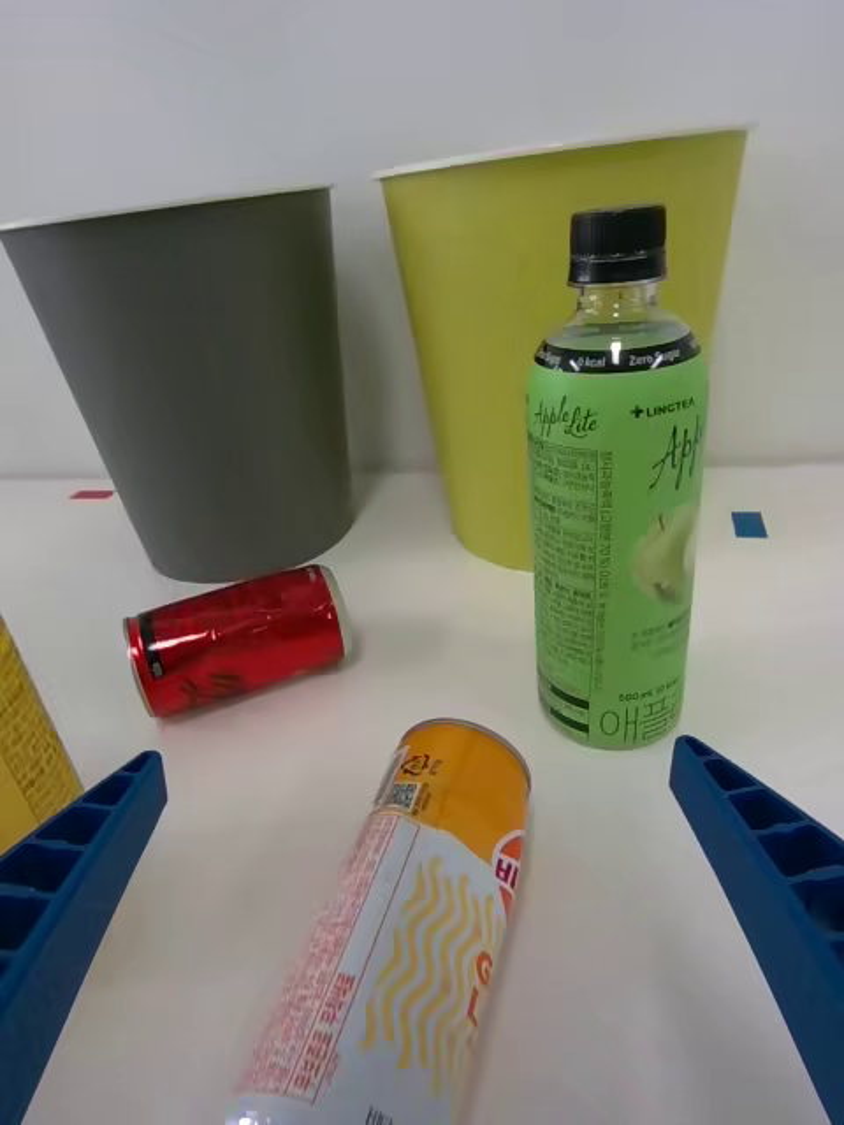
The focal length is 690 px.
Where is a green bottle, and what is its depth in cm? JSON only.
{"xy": [616, 494], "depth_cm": 23.6}
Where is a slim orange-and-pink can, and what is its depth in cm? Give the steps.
Position in the image: (401, 927)
Edge pixels: (323, 912), (491, 984)
Apparent size = √((491 − 323)² + (984 − 912)²) = 183 px
Real size ≈ 5.0 cm
Distance = focal length × real size / apparent size = 690 × 5.0 / 183 = 18.9 cm
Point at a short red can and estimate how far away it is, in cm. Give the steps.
Position in the image: (238, 637)
Edge pixels: (134, 673), (342, 607)
Apparent size = √((342 − 134)² + (673 − 607)²) = 218 px
Real size ≈ 10.1 cm
Distance = focal length × real size / apparent size = 690 × 10.1 / 218 = 32.0 cm
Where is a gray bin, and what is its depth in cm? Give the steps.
Position in the image: (211, 378)
Edge pixels: (80, 409), (343, 376)
Apparent size = √((343 − 80)² + (409 − 376)²) = 265 px
Real size ≈ 16.8 cm
Distance = focal length × real size / apparent size = 690 × 16.8 / 265 = 43.7 cm
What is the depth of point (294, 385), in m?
0.427
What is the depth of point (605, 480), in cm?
23.4
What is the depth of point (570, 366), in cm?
22.7
